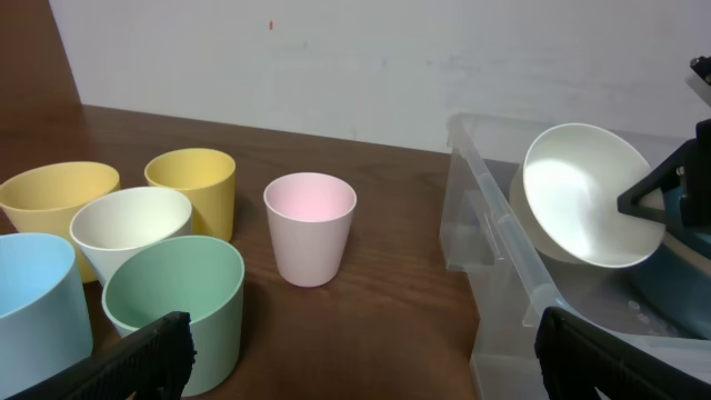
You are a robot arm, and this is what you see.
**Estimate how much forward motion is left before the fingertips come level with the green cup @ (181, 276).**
About 13 centimetres.

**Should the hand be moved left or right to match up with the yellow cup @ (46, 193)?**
Left.

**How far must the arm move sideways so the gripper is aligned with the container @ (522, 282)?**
8 centimetres to the right.

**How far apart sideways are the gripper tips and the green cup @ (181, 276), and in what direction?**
12 centimetres to the left.

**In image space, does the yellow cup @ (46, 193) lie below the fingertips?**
No.

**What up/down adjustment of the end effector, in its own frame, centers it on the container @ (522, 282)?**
4 centimetres down.

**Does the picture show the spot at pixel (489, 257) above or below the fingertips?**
Above.

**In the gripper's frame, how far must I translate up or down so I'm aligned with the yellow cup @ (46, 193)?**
6 centimetres down.

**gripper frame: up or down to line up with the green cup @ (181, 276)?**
Down.

